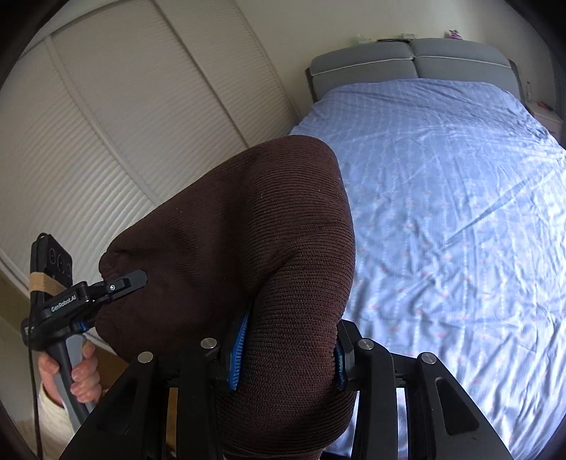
Query: Please tell me the depth of the point at 339,165 as seen from the camera.
[A] 542 mm
[B] 768 mm
[C] 1088 mm
[D] 1540 mm
Result: B
Query: Which object, the point at 410,378 or the point at 419,122, has more distance to the camera?
[A] the point at 410,378
[B] the point at 419,122
Result: B
Query: Measure how far the point at 319,322 and the point at 242,120 are from each other.
[A] 438 mm
[B] 1914 mm
[C] 915 mm
[D] 4004 mm
Result: B
Query: Distance of the point at 374,87 from the lens?
[A] 1140 mm
[B] 626 mm
[C] 2079 mm
Result: A
Query: Between the point at 379,375 and the point at 319,322, what's closest to the camera?
[A] the point at 319,322
[B] the point at 379,375
Result: B
Query: How far is the point at 242,120 from where the picture was taken?
[A] 1626 mm
[B] 849 mm
[C] 443 mm
[D] 232 mm
Result: A
Query: Based on this photo, what's the distance between the point at 339,165 and the point at 410,378?
[A] 428 mm
[B] 2803 mm
[C] 800 mm
[D] 1498 mm
Result: C
Query: How far apart are the point at 374,87 and the point at 419,122 in real space, point to point?
[A] 160 mm
[B] 326 mm
[C] 662 mm
Result: C
